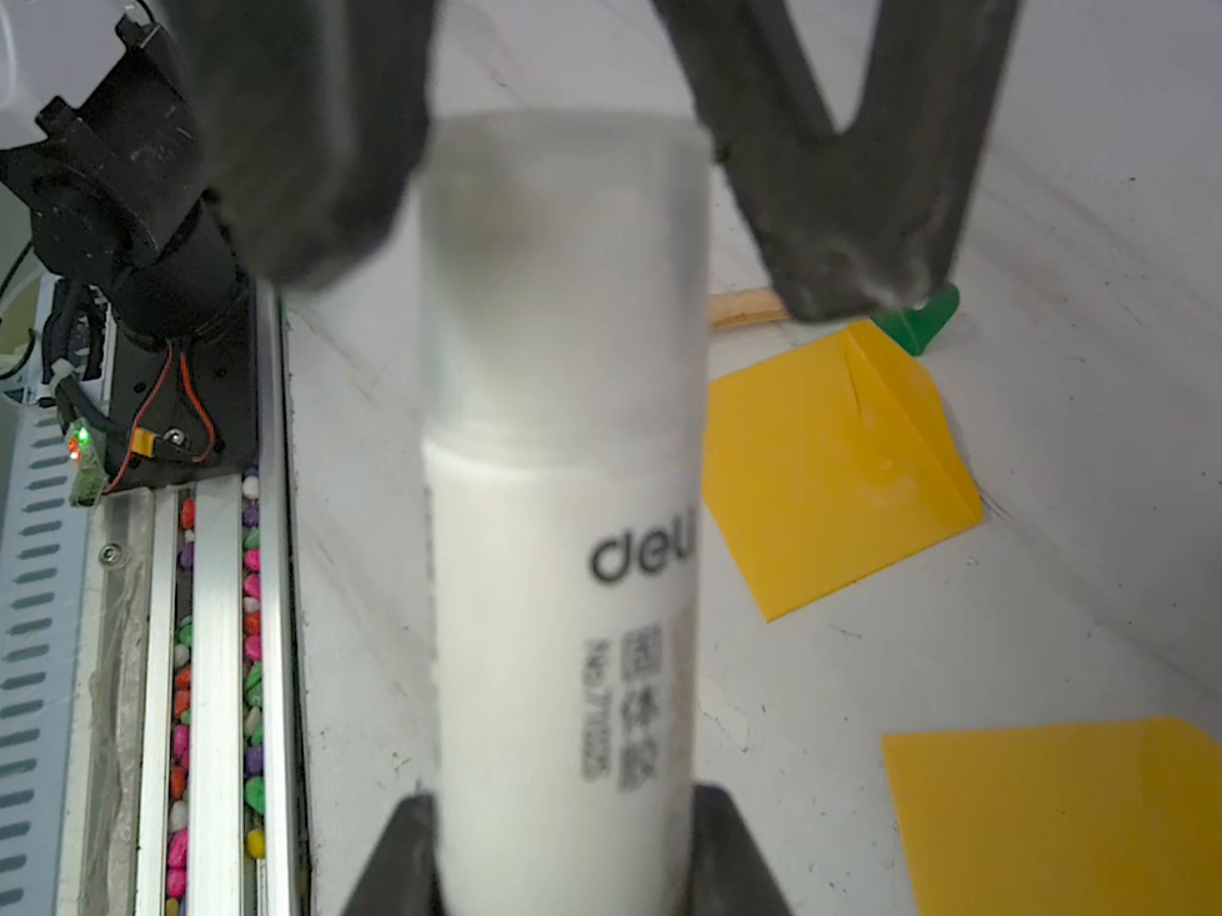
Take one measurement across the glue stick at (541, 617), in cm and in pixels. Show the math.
Real span ~ 2.3 cm
Edge pixels: (434, 616), (698, 620)
Apparent span = sqrt((698 - 434)**2 + (620 - 616)**2) = 264 px
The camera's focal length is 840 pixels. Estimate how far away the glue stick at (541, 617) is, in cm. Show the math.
Distance = focal length * real span / apparent span = 840 * 2.3 / 264 = 7.3 cm
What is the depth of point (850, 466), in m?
0.400
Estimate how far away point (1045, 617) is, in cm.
36.2
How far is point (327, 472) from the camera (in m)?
0.408
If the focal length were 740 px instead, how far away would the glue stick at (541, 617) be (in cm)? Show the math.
Distance = focal length * real span / apparent span = 740 * 2.3 / 264 = 6.4 cm
